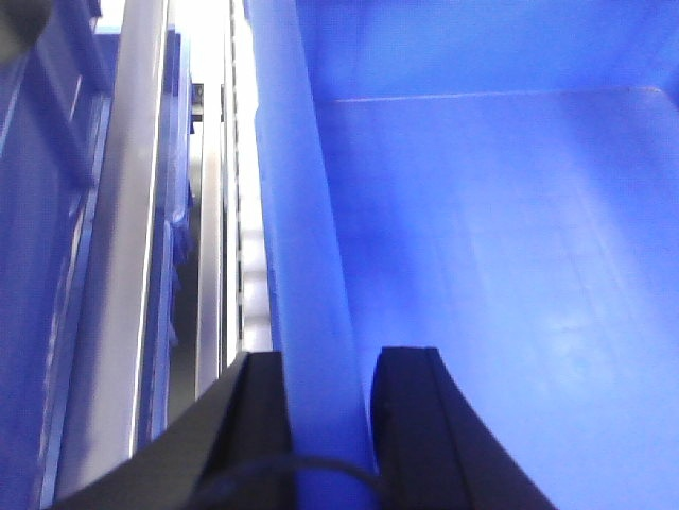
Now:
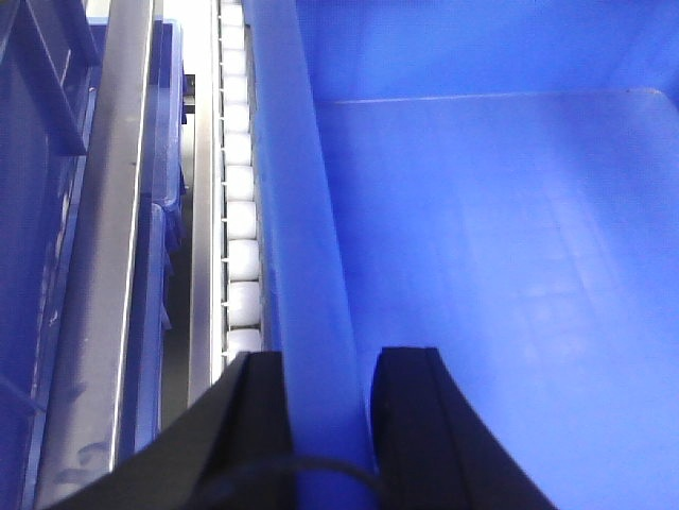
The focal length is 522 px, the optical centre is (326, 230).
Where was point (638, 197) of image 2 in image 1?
[637, 195]
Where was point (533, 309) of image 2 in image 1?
[532, 307]
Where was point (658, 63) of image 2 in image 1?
[657, 62]
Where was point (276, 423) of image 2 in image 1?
on the gripper
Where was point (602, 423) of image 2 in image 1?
[601, 420]
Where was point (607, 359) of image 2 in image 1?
[606, 357]
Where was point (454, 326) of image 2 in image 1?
[455, 324]
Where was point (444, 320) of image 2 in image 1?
[444, 318]
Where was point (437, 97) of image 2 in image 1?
[437, 97]
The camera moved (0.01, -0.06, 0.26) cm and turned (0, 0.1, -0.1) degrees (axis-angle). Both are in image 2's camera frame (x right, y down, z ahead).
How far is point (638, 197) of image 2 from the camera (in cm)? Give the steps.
Same point in image 1: (637, 195)
Lens distortion: small
Without the rotation = (637, 195) rotated by (0, -0.1, 0.1) degrees = (636, 196)
Parallax in x = 636 - 638 = -2 px, too small to triangulate
Depth by eye ≈ 34.9 cm
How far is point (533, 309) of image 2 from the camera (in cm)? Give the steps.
Same point in image 1: (532, 307)
Lens distortion: small
Without the rotation = (532, 307) rotated by (0, -0.1, 0.1) degrees = (531, 307)
Parallax in x = 531 - 533 = -2 px, too small to triangulate
Depth by eye ≈ 30.1 cm
